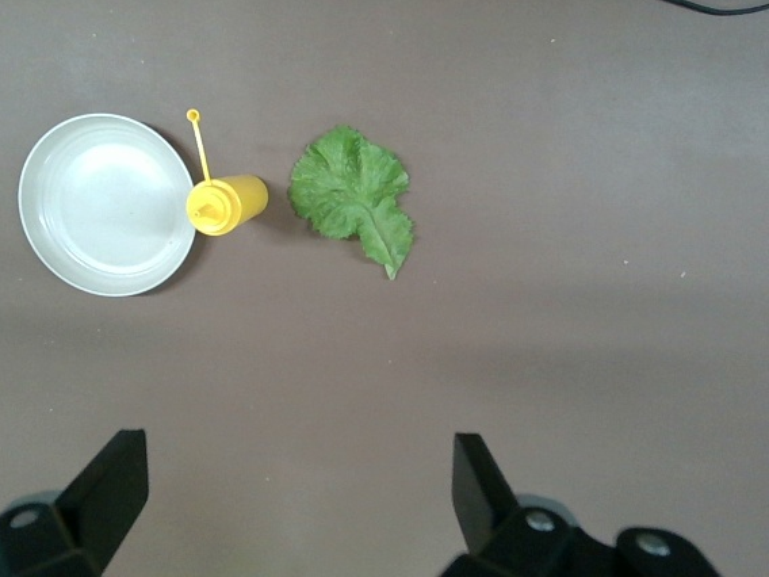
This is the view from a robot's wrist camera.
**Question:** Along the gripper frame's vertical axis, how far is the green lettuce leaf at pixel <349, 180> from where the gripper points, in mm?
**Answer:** Up by 91 mm

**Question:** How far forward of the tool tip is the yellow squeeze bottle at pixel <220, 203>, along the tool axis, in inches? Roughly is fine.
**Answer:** Around 11 in

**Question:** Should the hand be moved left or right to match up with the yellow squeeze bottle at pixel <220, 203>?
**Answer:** Left

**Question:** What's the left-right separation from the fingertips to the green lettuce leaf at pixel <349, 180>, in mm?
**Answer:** Right by 26 mm

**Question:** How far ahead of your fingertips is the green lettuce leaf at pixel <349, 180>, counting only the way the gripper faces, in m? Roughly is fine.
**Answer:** Around 0.41 m

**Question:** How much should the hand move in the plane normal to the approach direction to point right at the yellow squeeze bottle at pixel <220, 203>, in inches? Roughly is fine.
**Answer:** Left by 3 in, up by 3 in

